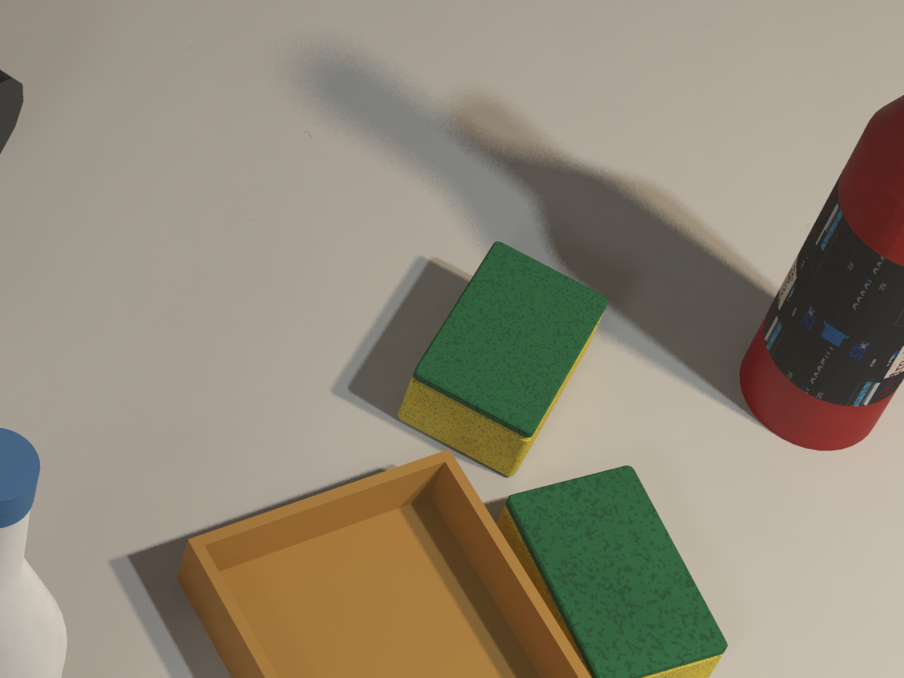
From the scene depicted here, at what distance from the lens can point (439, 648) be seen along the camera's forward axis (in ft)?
4.202

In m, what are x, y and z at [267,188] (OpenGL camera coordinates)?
(-0.095, 0.077, -1.426)

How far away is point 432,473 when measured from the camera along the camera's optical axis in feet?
4.300

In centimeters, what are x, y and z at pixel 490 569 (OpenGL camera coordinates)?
(1.8, -10.8, -129.8)

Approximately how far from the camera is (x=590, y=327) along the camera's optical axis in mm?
1367

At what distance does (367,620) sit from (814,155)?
418mm

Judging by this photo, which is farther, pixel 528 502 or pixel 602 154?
pixel 602 154

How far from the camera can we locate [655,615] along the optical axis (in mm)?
1287

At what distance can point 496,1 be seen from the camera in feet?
5.072

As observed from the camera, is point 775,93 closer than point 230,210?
No

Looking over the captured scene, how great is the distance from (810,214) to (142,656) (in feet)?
1.551

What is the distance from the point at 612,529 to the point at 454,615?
86 millimetres

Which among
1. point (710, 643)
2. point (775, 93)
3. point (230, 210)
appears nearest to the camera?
point (710, 643)

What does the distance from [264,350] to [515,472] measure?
0.138 metres

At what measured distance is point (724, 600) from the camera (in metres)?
1.338

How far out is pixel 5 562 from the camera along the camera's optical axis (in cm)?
95.5

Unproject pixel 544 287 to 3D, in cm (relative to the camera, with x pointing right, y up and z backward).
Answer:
(4.6, 2.6, -137.6)

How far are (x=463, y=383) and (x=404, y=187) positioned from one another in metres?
0.160

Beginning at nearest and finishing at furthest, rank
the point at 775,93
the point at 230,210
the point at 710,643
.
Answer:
the point at 710,643, the point at 230,210, the point at 775,93

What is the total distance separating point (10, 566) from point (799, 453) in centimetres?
55.3

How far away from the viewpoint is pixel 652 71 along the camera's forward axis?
1.542 m

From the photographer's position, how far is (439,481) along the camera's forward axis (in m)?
1.318
